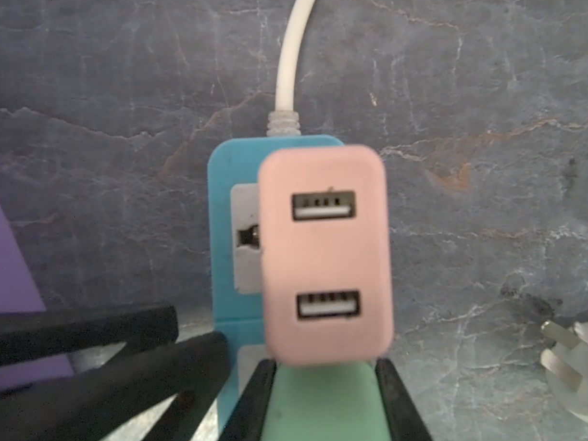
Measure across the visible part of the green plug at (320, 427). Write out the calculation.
True size ≈ 2.5 cm
Endpoints: (263, 427), (388, 427)
Size in pixels = 388 - 263 = 125 px
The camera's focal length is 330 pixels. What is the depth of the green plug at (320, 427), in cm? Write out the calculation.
Depth = focal length × true size / size in pixels = 330 × 2.5 / 125 = 6.6 cm
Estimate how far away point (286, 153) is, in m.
0.063
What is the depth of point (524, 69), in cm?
14.6
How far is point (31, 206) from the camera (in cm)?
13.3
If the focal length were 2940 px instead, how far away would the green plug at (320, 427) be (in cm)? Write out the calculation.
Depth = focal length × true size / size in pixels = 2940 × 2.5 / 125 = 58.8 cm
